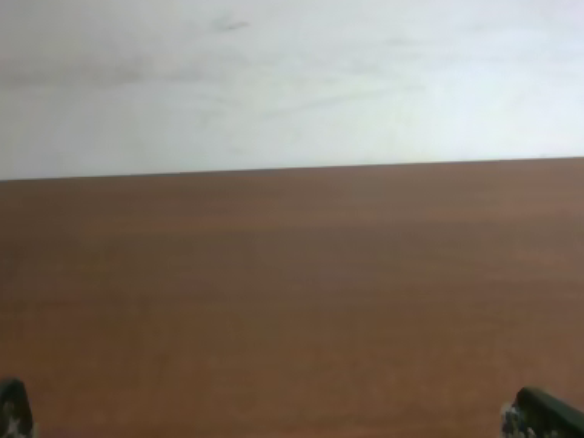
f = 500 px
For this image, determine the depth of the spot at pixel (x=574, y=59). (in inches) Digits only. 22.9
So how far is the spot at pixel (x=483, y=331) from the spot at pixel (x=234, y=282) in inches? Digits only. 7.8
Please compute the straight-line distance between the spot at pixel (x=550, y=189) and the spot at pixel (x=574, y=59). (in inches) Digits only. 6.2
